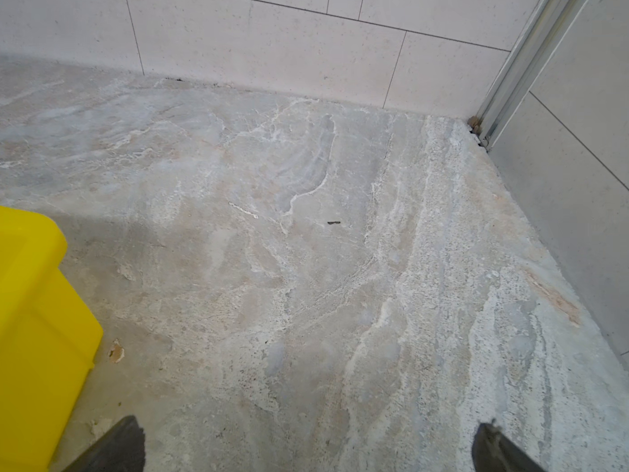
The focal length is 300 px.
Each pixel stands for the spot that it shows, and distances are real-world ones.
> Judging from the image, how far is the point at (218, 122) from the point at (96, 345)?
My estimate is 9.0in.
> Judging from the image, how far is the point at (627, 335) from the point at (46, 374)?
My estimate is 16.5in.
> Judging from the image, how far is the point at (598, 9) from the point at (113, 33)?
My estimate is 20.3in.
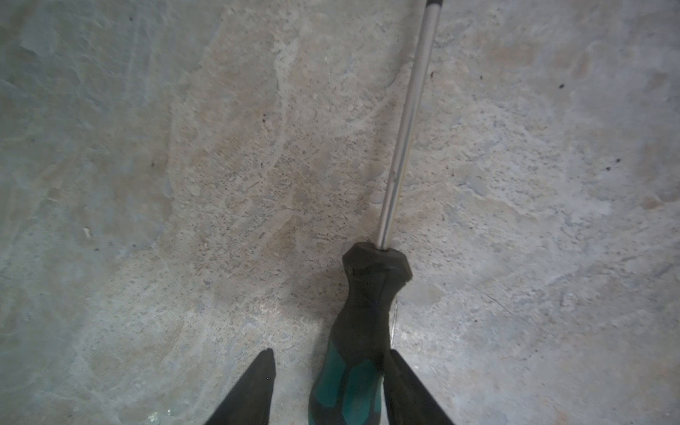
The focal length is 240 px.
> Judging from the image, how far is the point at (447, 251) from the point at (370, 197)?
My estimate is 1.7in.
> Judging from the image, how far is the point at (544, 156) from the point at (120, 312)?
My estimate is 8.3in.
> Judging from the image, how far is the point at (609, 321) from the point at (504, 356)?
My estimate is 2.1in.
